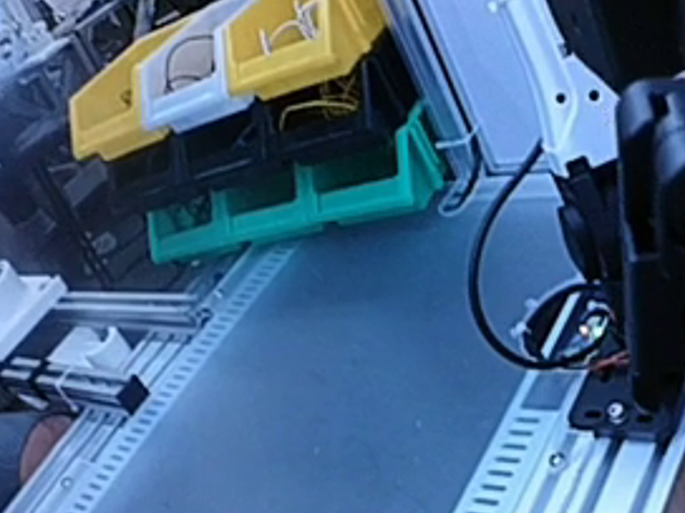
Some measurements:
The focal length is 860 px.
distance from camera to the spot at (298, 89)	76 centimeters.
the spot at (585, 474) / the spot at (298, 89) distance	43 centimeters.
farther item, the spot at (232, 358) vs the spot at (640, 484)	The spot at (232, 358).
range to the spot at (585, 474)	48 centimeters.
